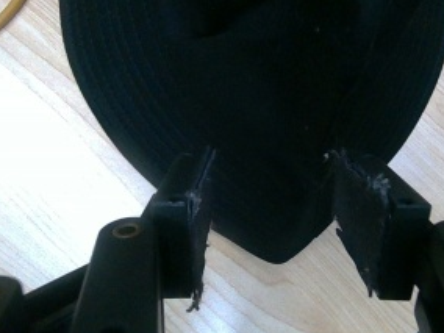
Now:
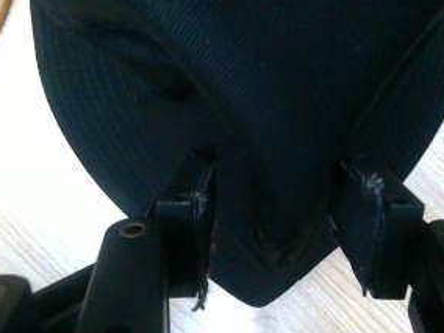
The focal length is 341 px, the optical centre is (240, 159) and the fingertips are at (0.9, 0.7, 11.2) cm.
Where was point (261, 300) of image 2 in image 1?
[278, 258]
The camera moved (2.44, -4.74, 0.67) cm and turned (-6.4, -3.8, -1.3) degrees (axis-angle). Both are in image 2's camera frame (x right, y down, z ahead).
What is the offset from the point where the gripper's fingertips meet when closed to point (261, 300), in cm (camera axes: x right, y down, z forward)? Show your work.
Match in image 1: (278, 258)
Lens distortion: small
Without the rotation = (278, 258) rotated by (6.4, 3.8, 1.3) degrees = (298, 220)
Disparity in y = 220 - 300 = -80 px
Pixels from centre = 220 - 159 = 61 px
Depth = (focal length · move down - pixels from centre · move ahead) / disparity = (341 · (-4.74) - 61 · 0.67) / (-80) = (-1616.34 - 40.87) / (-80) = -1657.21 / (-80) = 20.7 cm
Right of the camera = (x - centre x) · depth / focal length = (261 - 240) · 20.7 / 341 = 1.3 cm
Down from the camera = (y - centre y) · depth / focal length = (300 - 159) · 20.7 / 341 = 8.6 cm
Offset = (right, down, depth) - fingertips = (1.3, 8.6, 20.7) - (0.9, 0.7, 11.2) = (0.4, 7.9, 9.5) cm
Between the fingers? no
